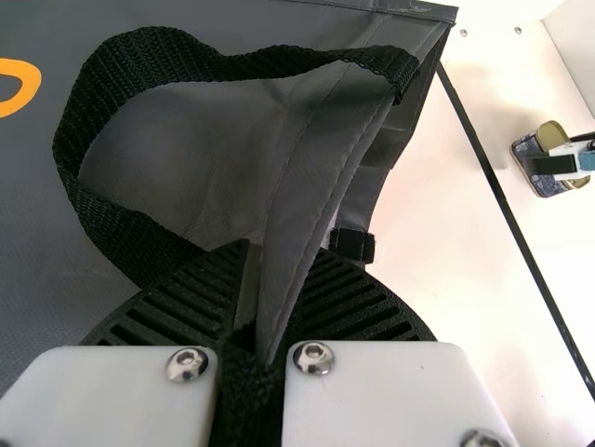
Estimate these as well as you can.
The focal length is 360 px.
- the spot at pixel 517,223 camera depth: 47.3 cm
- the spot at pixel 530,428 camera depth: 37.9 cm
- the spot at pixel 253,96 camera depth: 23.2 cm
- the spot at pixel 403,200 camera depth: 42.5 cm
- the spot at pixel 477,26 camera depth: 57.5 cm
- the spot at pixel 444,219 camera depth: 43.6 cm
